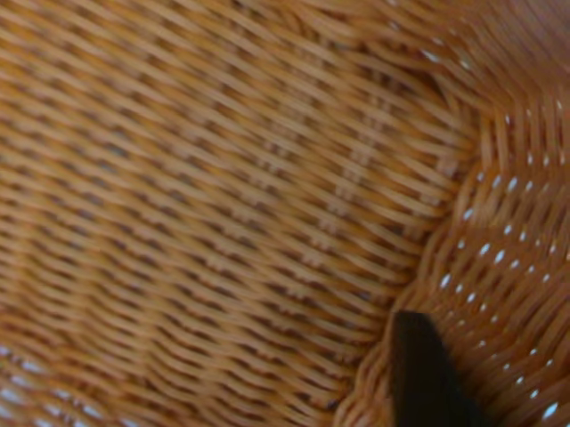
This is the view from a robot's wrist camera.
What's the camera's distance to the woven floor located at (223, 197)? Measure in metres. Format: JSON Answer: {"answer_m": 0.169}
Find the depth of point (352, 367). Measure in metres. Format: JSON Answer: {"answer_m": 0.170}
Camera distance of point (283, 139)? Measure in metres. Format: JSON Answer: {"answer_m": 0.162}
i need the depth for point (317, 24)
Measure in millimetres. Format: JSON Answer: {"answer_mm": 152}
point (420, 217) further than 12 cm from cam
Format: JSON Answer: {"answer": true}
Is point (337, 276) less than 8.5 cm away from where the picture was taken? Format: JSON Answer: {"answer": false}
